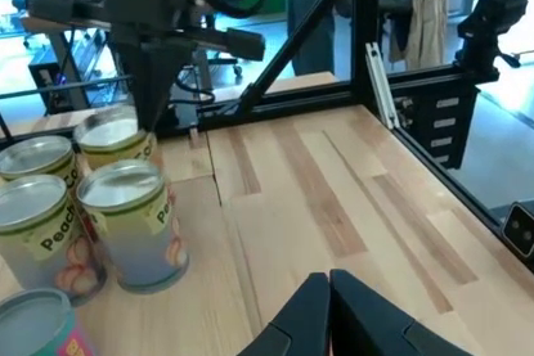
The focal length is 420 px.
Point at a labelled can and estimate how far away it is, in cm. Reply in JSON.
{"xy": [27, 211], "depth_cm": 31.5}
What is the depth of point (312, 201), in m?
0.540
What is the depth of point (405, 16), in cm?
210.5
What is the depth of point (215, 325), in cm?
33.8
